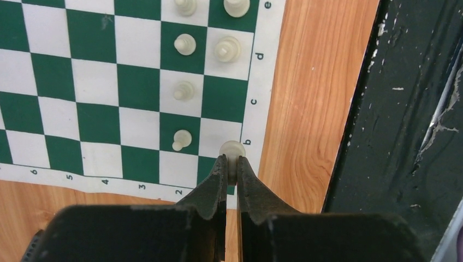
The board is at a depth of 19.7 cm.
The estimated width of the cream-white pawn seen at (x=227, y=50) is 2.1 cm.
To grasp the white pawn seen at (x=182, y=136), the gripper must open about 1.6 cm.
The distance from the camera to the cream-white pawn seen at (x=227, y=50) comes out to 18.5 cm.
